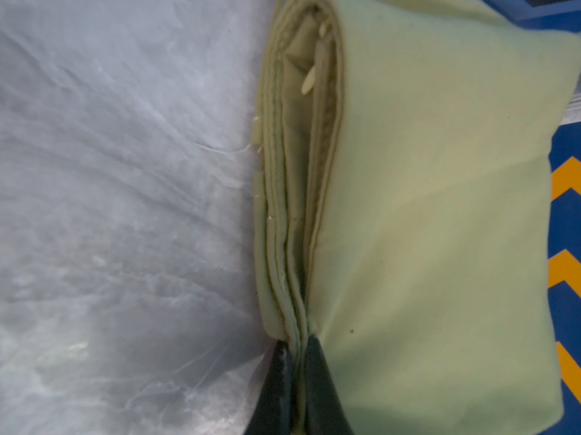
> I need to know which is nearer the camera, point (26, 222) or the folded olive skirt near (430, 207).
Point (26, 222).
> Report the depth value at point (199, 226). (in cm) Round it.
9 cm.
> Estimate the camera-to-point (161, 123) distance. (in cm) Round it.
8 cm.
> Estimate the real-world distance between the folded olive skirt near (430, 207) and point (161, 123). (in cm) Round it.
11 cm.
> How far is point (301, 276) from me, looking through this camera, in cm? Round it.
9 cm.
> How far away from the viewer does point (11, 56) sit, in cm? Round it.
7 cm.
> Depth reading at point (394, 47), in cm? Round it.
7 cm.
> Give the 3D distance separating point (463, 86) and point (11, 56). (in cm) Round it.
14 cm.
